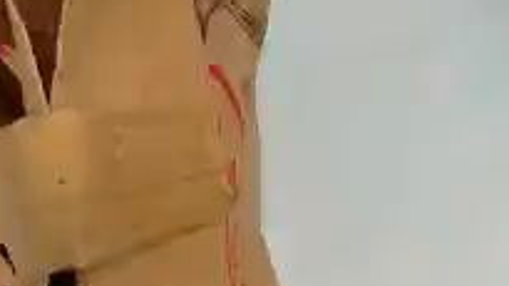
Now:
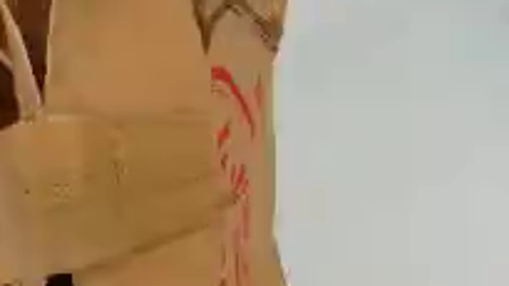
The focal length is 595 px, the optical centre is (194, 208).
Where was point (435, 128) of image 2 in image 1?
[451, 173]
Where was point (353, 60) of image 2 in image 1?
[355, 94]
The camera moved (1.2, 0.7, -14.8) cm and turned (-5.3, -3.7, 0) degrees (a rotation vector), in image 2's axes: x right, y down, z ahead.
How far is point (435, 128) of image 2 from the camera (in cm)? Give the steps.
Same point in image 1: (451, 173)
Lens distortion: small
Without the rotation = (451, 173) rotated by (5.3, 3.7, 0) degrees = (501, 115)
Shift in x = 501 - 435 = 66 px
Pixels from centre = 501 - 194 = 307 px
Depth = (focal length * move right - pixels from centre * move ahead) / shift = (595 * 1.2 - 307 * (-14.8)) / 66 = (714 - (-4543.6)) / 66 = 5257.6 / 66 = 79.7 cm
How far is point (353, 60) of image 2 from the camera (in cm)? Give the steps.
Same point in image 1: (355, 94)
Lens distortion: small
Without the rotation = (355, 94) rotated by (5.3, 3.7, 0) degrees = (401, 33)
Shift in x = 401 - 353 = 48 px
Pixels from centre = 401 - 194 = 207 px
Depth = (focal length * move right - pixels from centre * move ahead) / shift = (595 * 1.2 - 207 * (-14.8)) / 48 = (714 - (-3063.6)) / 48 = 3777.6 / 48 = 78.7 cm
